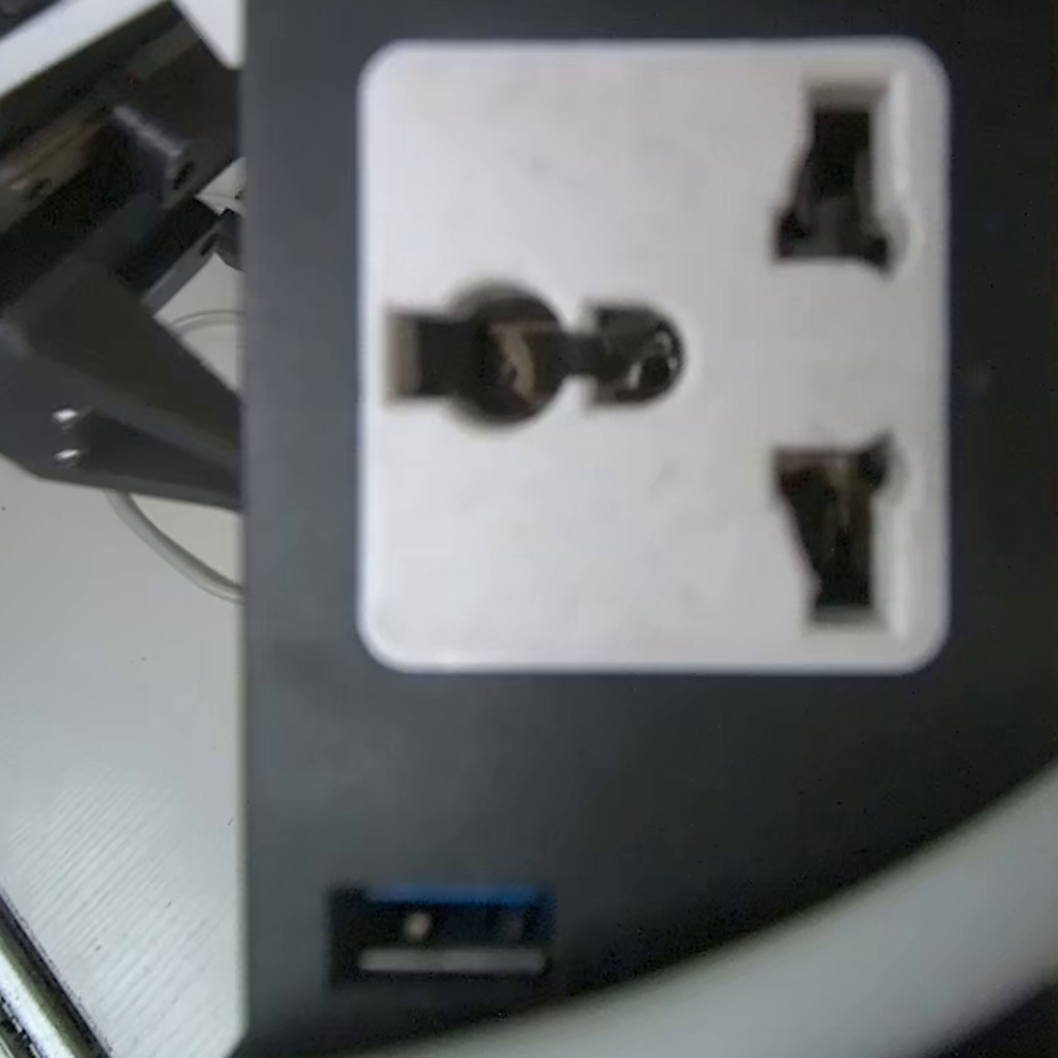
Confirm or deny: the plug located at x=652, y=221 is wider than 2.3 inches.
Nope.
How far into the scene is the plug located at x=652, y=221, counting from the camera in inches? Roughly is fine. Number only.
2
